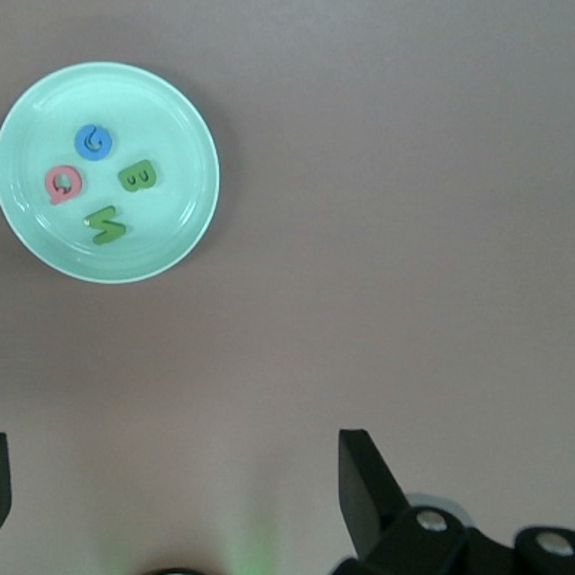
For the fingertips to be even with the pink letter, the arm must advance 360 mm.
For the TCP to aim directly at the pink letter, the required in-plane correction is 121 mm left and 68 mm up.
